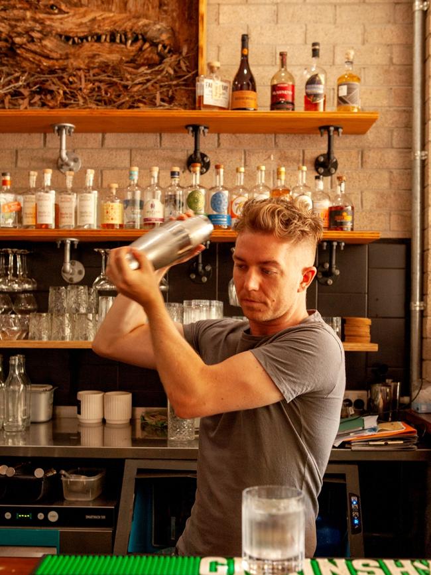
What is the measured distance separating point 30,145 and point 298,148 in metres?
1.27

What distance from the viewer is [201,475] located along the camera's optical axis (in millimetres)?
1500

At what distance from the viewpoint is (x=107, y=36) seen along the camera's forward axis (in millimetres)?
3137

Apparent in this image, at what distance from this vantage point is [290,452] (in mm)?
1375

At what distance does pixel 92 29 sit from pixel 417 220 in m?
1.73

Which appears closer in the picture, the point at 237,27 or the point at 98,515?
the point at 98,515

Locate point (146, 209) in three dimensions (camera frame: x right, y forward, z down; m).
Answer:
(-0.29, 2.87, -0.33)

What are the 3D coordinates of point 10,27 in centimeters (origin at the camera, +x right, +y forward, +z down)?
(-95, 312, -120)

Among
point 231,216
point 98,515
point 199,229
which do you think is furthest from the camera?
point 231,216

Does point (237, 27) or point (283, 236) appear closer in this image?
point (283, 236)

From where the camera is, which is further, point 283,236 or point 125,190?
point 125,190

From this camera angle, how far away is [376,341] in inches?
122

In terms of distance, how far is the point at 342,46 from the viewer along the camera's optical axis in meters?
3.16

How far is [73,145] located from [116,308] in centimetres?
186

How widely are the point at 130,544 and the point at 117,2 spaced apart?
7.73 ft

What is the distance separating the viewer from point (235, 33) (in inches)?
125

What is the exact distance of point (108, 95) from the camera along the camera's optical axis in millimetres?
3096

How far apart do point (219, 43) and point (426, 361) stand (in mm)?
1751

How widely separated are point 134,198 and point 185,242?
1.64m

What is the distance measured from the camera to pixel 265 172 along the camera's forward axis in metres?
3.17

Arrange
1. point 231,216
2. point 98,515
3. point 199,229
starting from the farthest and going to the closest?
point 231,216, point 98,515, point 199,229

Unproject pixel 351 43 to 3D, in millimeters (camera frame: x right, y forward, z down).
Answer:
(637, 3158, -1140)

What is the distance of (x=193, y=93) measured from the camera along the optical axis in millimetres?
3084
